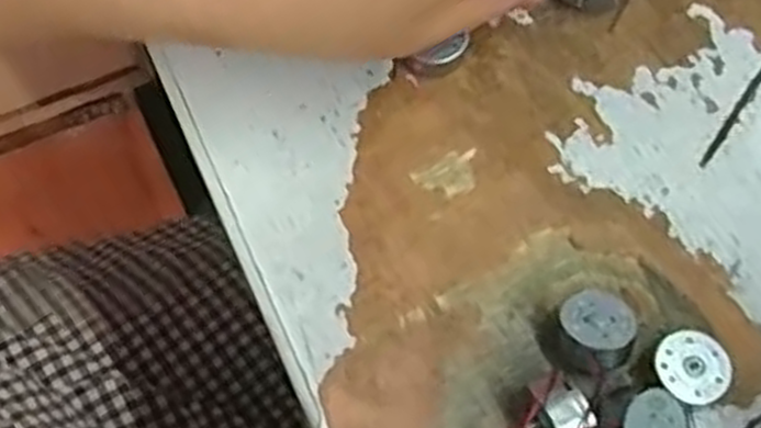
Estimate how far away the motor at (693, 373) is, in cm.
27.9
